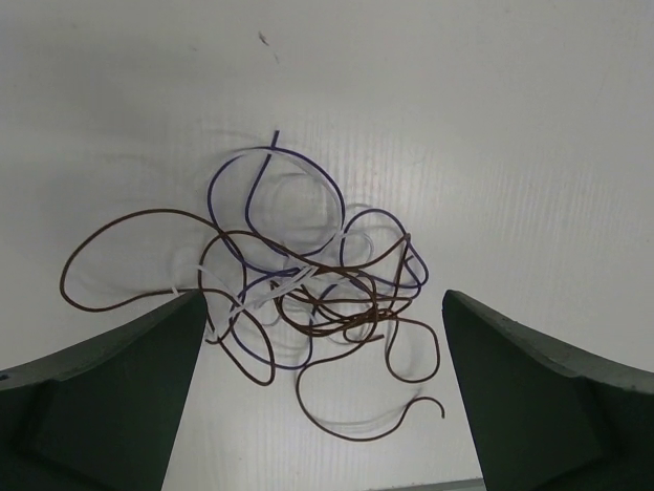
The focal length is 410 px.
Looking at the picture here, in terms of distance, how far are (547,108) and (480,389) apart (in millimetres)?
198

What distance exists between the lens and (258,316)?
230 millimetres

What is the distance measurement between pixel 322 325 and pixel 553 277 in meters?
0.160

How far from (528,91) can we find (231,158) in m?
0.175

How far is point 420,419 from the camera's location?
0.272 meters

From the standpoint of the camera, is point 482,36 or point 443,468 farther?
point 443,468

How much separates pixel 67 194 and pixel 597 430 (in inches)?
8.66

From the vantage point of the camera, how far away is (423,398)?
0.876 feet

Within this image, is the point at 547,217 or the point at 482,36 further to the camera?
the point at 547,217

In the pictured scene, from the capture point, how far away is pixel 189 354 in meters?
0.130

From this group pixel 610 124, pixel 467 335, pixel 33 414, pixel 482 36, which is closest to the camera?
pixel 33 414

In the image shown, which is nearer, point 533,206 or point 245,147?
point 245,147

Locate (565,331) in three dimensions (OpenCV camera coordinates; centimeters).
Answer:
(16.5, 6.0, 28.3)

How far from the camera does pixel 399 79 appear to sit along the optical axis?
0.219 meters

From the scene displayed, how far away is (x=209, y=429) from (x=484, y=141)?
0.772ft

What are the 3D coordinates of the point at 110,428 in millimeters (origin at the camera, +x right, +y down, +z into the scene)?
(-46, 39, 83)

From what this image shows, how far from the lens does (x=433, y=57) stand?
0.724 ft

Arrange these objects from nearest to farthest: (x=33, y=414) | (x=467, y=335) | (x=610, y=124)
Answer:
1. (x=33, y=414)
2. (x=467, y=335)
3. (x=610, y=124)

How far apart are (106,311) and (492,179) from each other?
0.229 metres

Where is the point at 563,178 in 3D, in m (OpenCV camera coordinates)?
(0.147, -0.041, 0.256)

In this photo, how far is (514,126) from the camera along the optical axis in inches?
9.46

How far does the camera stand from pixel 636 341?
0.987 feet

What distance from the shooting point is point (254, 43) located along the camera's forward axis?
0.199 metres
